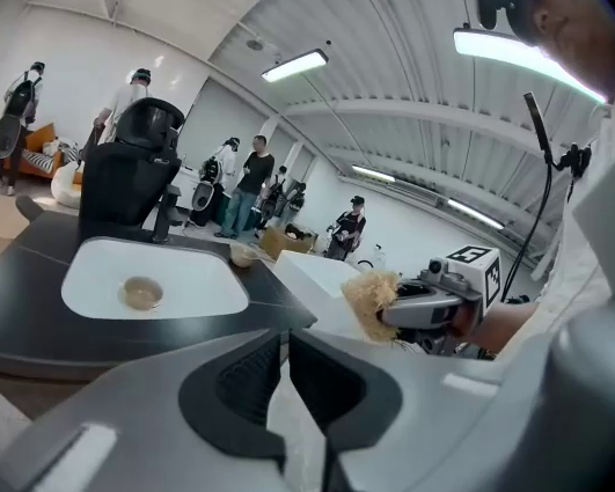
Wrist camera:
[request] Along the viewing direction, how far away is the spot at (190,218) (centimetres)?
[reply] 254.0 cm.
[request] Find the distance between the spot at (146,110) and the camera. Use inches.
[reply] 13.6 in.
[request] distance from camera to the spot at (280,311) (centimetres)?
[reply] 48.8 cm.
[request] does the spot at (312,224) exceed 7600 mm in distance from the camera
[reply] No.
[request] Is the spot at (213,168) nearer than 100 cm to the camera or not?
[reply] No.
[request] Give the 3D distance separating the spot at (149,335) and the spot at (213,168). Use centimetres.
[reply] 275.9 cm.
